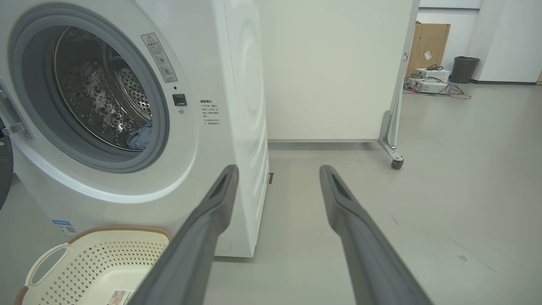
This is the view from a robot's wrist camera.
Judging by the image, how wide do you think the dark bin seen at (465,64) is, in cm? 20.2 centimeters
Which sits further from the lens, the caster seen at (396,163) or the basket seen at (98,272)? the caster
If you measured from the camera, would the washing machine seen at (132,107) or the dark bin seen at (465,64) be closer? the washing machine
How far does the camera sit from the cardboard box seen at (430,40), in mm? 2274 millimeters
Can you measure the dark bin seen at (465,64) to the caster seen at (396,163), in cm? 211.6 centimeters
